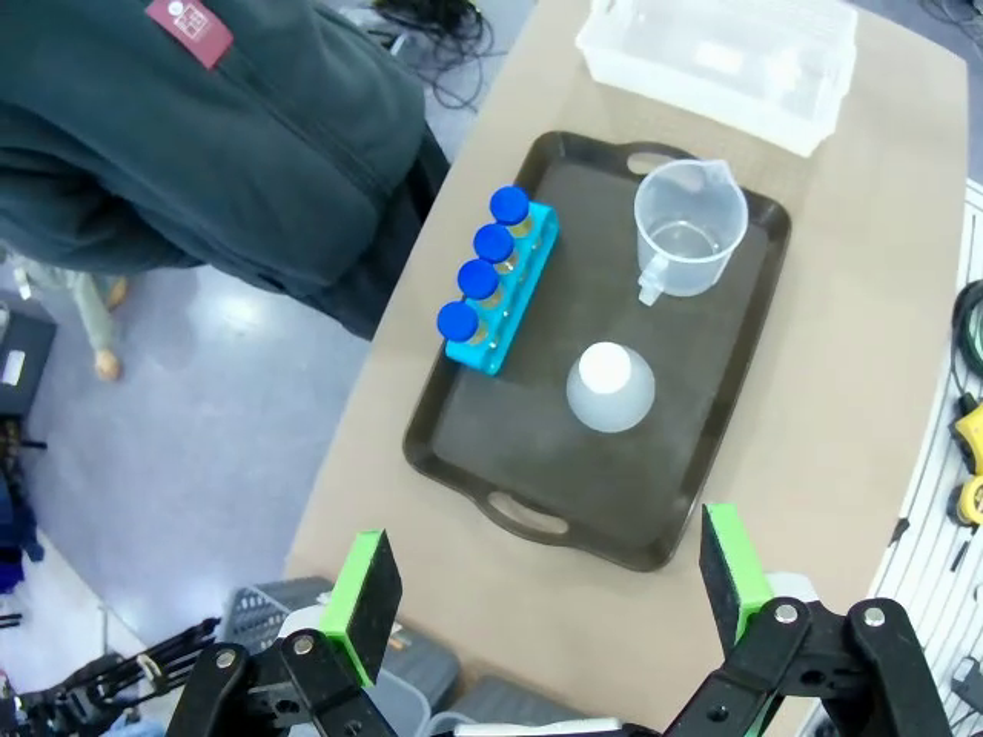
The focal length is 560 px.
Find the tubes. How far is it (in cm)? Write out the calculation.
Pixel: (495, 283)
Endpoints: (470, 298), (492, 267)
Span in the image = sqrt((492 - 470)^2 + (298 - 267)^2) = 38 px
True span: about 3.3 cm
Depth = focal length * true span / span in the image = 560 * 3.3 / 38 = 48.6 cm
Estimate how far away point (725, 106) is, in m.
0.51
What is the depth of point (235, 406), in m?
1.71
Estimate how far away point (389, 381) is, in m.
0.60
